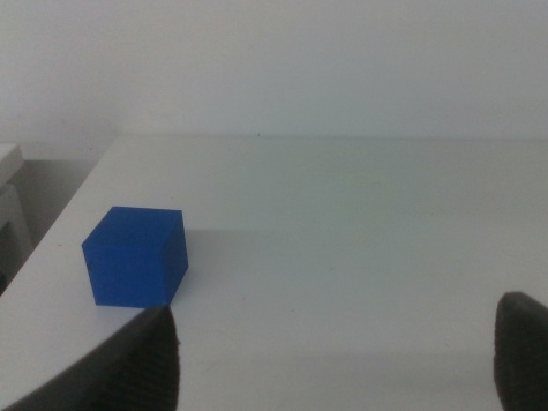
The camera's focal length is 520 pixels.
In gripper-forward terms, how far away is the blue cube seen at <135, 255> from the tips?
About 208 millimetres along the axis.
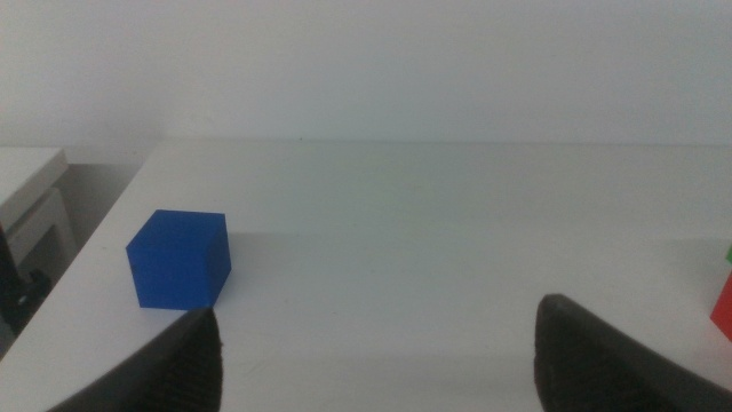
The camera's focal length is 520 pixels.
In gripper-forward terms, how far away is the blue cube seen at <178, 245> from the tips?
About 213 millimetres along the axis.
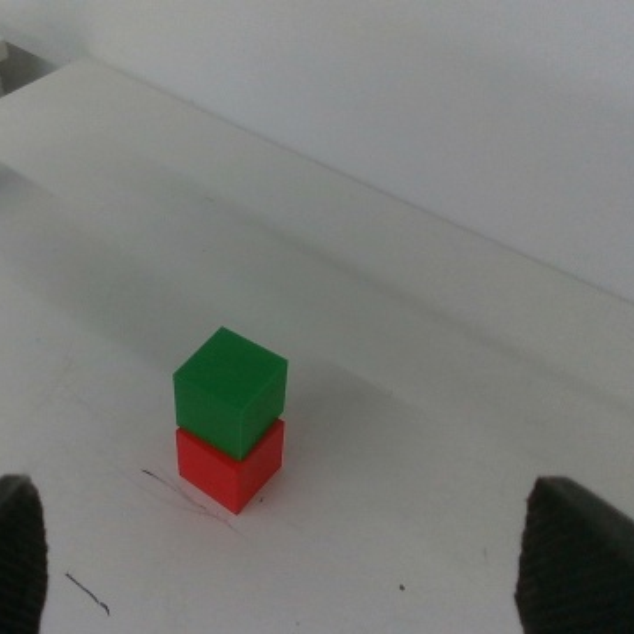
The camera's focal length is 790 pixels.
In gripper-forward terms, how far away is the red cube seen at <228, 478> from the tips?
About 328 millimetres along the axis.
